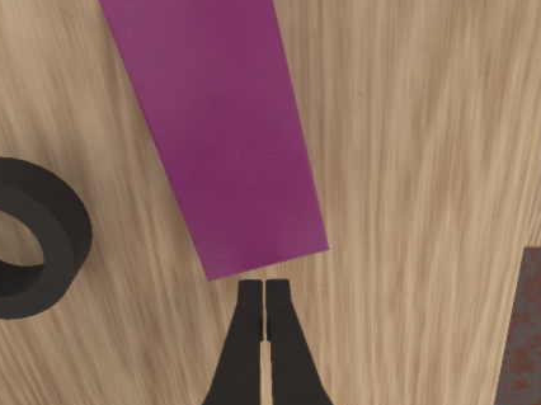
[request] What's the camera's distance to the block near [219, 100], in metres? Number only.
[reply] 0.111
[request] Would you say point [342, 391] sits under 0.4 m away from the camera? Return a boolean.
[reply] True
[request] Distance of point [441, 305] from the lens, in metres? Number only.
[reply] 0.174
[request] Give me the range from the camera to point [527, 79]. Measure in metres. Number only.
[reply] 0.140
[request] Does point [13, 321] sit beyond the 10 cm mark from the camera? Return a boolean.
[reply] True
